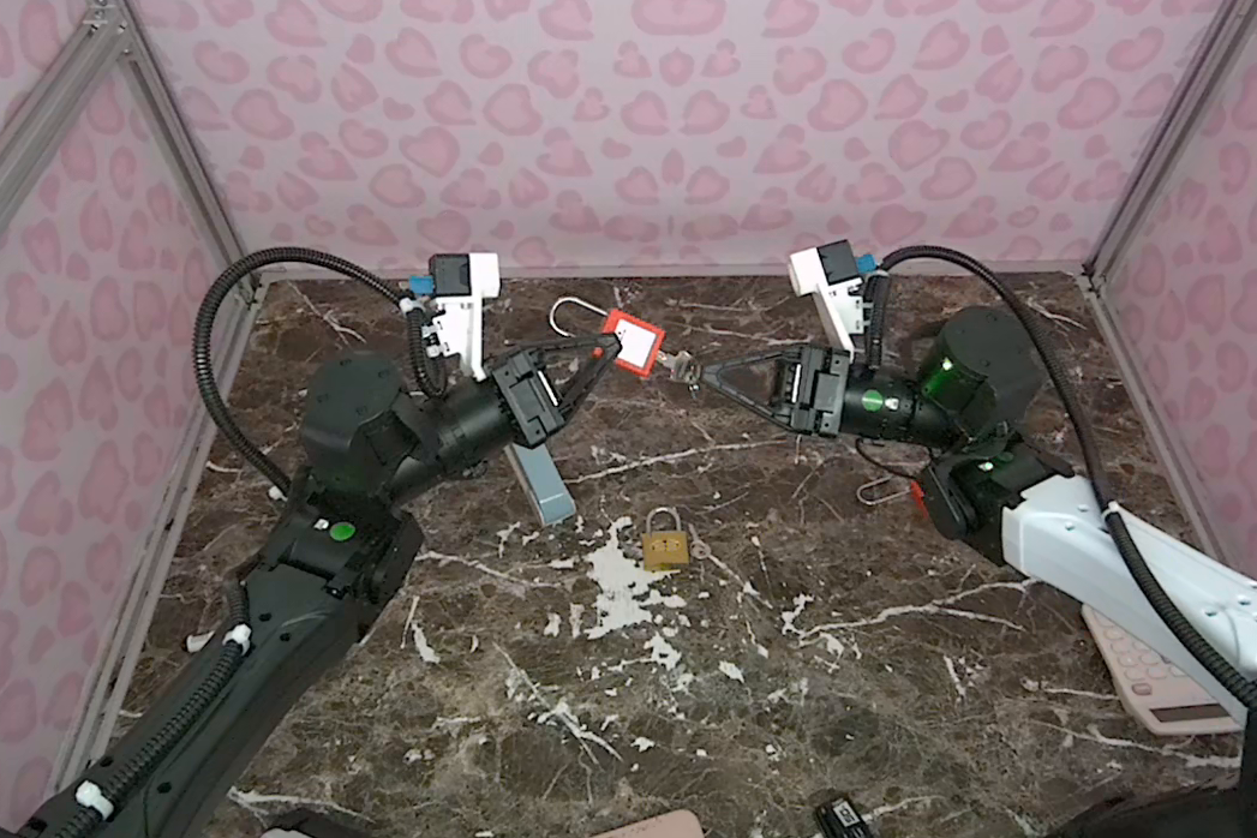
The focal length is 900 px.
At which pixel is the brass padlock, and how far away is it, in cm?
(662, 550), 95.2 cm
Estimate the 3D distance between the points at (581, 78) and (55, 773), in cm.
90.0
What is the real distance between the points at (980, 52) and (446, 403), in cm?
76.2
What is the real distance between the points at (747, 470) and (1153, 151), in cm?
63.7
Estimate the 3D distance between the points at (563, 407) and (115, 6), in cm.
69.3
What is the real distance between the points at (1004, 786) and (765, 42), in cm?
79.0
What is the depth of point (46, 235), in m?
0.871
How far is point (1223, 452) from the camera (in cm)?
103.3
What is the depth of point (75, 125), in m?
0.948
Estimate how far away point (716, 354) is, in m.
1.140
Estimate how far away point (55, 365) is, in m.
0.889
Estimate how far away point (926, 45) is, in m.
1.018
